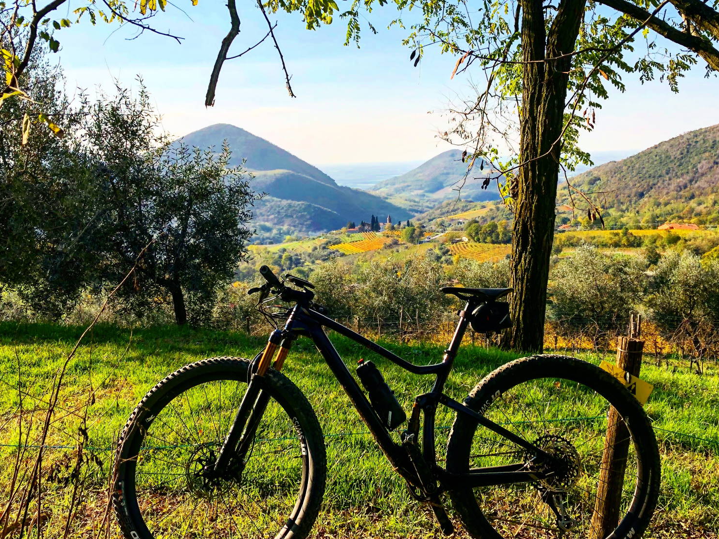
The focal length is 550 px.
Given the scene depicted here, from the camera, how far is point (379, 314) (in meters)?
33.5

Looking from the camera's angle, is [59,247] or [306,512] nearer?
[306,512]

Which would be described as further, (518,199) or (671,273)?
(671,273)

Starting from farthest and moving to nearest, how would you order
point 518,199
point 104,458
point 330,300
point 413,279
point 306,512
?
point 413,279
point 330,300
point 518,199
point 104,458
point 306,512

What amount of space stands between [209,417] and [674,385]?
5.41m

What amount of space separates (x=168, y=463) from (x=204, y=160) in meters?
14.0

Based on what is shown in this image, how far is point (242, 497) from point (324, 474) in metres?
0.76

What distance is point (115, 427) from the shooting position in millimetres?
4493

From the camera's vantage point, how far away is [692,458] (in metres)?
3.88

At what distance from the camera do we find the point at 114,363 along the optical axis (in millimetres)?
6912

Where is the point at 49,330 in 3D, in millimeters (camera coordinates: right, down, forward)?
(-4760, 917, 8909)

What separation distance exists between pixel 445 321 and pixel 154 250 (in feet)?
46.1

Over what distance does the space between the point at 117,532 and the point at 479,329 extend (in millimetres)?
2168

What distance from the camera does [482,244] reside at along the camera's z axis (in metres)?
72.6

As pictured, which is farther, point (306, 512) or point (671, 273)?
point (671, 273)

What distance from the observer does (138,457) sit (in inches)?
100

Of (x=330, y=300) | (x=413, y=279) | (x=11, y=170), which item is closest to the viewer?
(x=11, y=170)

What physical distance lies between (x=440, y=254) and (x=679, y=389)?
59.2m

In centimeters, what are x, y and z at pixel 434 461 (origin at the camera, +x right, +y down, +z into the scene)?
(35, 88, 258)

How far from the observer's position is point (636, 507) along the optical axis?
2.66 meters

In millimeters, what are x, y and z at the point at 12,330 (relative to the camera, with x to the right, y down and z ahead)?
(-5253, 904, 8835)

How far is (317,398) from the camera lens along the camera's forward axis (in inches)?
204

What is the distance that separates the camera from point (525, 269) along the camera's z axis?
6.93 meters
